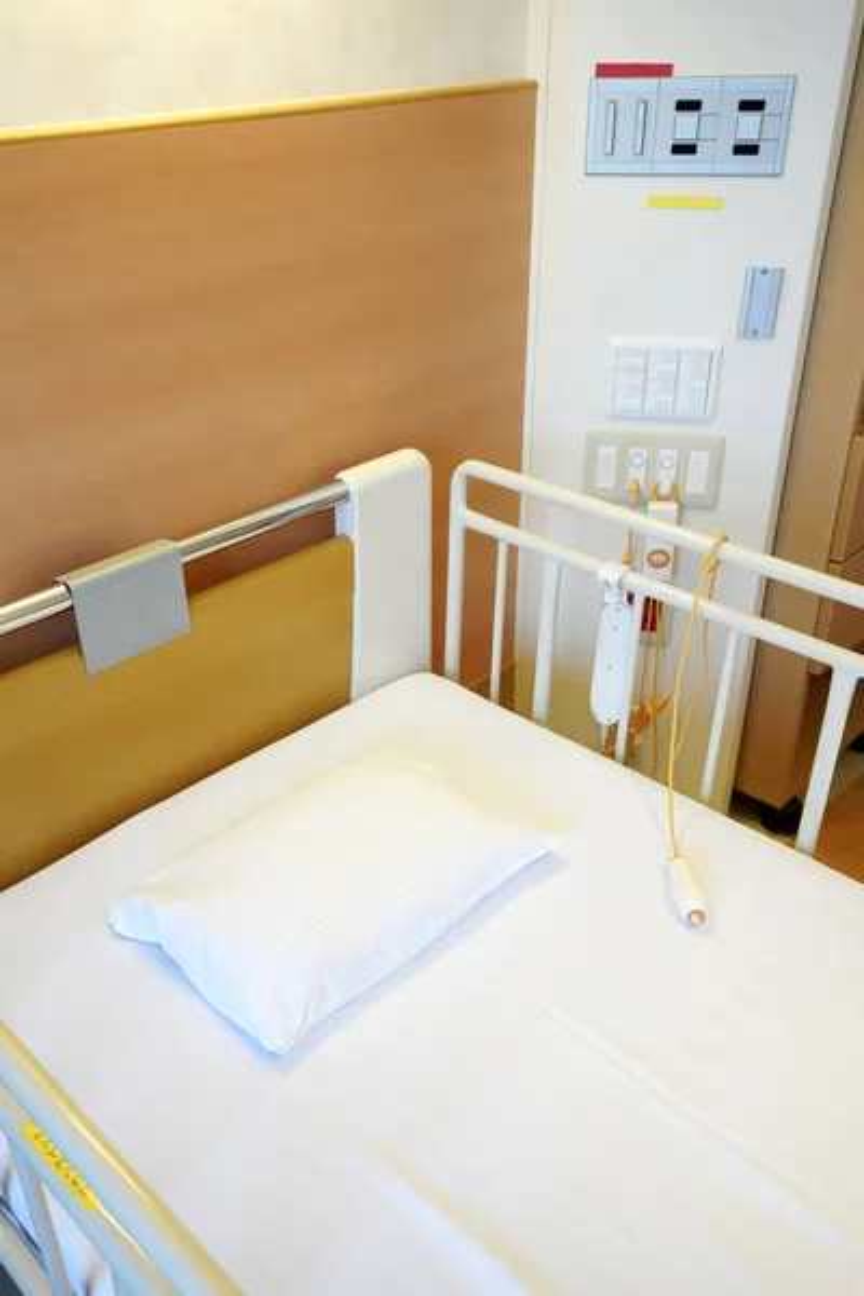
How big is the wall-mounted metal plate @ <690, 126> along its longest side? No need to be exact.

approximately 1 foot

is the white plastic bracket on rail @ <389, 567> thinner than 0.16 feet across
Answer yes or no.

no

